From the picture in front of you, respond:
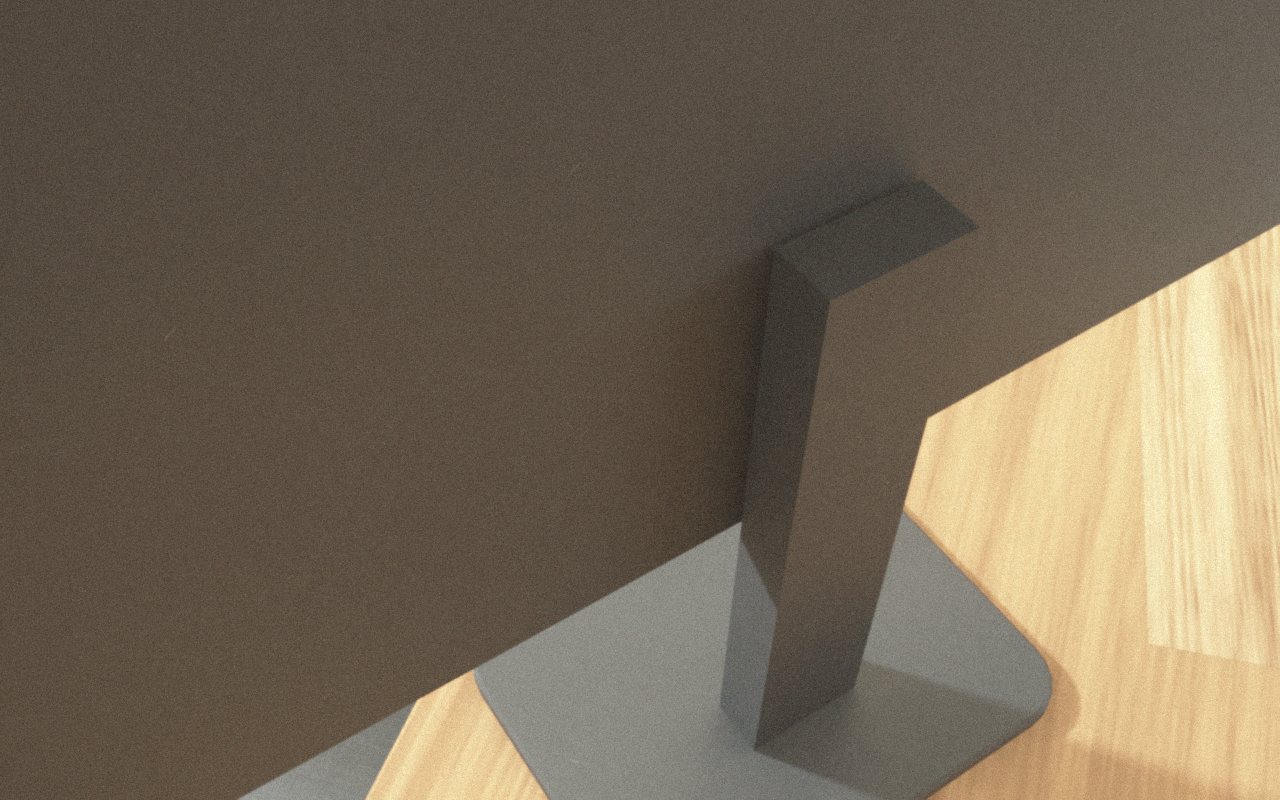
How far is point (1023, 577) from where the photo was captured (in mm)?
641

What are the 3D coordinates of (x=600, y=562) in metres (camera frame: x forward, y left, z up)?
(0.444, 0.013, -0.054)

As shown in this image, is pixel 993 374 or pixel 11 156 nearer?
pixel 11 156

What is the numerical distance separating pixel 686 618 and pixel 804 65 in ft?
1.09

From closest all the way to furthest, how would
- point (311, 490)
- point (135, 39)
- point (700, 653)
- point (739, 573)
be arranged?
1. point (135, 39)
2. point (311, 490)
3. point (739, 573)
4. point (700, 653)

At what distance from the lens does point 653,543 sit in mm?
456

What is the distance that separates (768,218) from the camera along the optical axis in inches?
14.60

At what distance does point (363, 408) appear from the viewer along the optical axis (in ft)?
1.07

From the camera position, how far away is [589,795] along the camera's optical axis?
557mm

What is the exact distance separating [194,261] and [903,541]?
44.0 centimetres

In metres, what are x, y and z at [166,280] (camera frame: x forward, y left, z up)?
(0.269, 0.095, 0.024)

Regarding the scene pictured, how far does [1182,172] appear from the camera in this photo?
501mm

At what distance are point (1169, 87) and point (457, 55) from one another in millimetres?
282

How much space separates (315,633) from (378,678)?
4.2 cm

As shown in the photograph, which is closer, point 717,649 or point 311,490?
point 311,490

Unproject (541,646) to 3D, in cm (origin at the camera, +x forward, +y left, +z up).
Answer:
(60.2, 4.4, -11.0)

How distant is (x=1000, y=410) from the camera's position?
0.71 meters

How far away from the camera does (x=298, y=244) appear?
11.10 inches

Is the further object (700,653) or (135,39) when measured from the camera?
(700,653)

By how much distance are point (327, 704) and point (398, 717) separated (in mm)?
909

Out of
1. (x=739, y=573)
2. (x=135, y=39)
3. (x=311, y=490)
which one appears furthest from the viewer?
(x=739, y=573)

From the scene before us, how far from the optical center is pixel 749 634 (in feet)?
1.70

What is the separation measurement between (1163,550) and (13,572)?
0.53 meters
